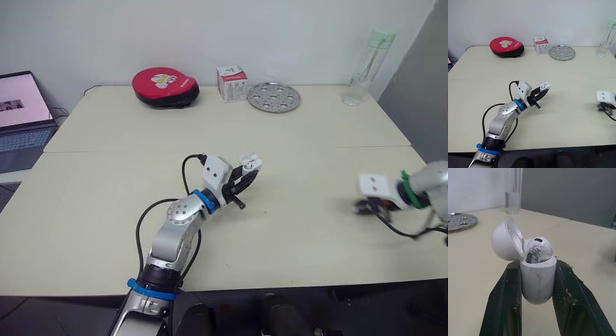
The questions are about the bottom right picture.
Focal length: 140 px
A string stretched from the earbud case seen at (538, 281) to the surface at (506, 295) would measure 0.7 inches.
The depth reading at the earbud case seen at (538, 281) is 2.9 inches.
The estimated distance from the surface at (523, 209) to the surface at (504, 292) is 28.5 inches.
